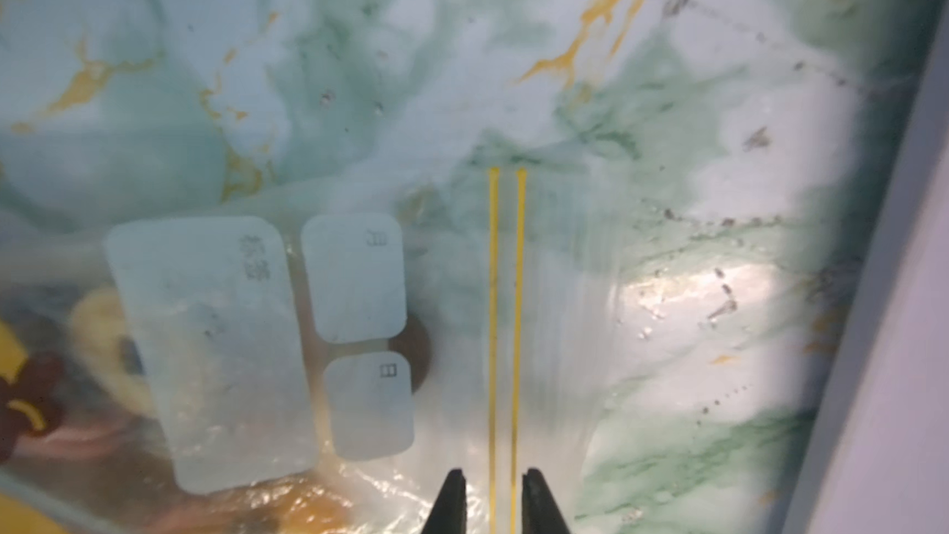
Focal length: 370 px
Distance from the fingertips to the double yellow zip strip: 7.4 centimetres.
